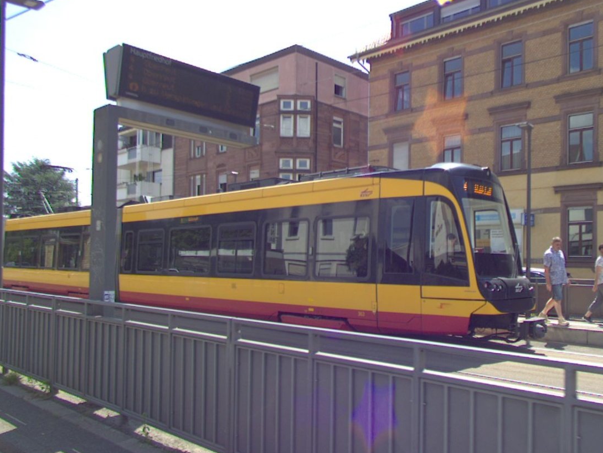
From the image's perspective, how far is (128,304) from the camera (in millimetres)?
17369

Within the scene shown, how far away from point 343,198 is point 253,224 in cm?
289

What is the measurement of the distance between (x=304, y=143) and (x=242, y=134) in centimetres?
2833

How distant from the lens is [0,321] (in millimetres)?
6636

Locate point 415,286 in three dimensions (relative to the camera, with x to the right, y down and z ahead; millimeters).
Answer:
(2053, 1061, 9785)

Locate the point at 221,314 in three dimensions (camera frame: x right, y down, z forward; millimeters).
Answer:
(-1968, 2118, 13865)

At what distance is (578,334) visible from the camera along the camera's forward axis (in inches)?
405

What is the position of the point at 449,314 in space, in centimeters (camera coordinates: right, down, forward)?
(257, 148, 937)

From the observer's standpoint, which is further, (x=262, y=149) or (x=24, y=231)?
(x=262, y=149)

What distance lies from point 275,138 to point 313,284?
24986 mm

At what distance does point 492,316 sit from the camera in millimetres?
8937

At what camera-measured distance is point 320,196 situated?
38.2ft

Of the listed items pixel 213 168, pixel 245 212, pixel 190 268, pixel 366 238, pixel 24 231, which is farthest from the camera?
pixel 213 168

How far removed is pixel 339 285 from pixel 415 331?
190 centimetres

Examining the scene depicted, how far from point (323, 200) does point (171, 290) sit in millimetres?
6095

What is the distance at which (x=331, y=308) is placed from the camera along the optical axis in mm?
11119

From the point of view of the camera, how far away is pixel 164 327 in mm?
13636

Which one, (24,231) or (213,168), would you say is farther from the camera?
(213,168)

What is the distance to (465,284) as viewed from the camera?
30.4 ft

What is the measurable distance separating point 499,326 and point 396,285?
6.58 feet

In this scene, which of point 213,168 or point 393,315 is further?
point 213,168

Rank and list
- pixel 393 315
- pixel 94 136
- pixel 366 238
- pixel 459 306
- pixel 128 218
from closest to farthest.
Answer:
pixel 94 136, pixel 459 306, pixel 393 315, pixel 366 238, pixel 128 218

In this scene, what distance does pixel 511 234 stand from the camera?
35.2 ft
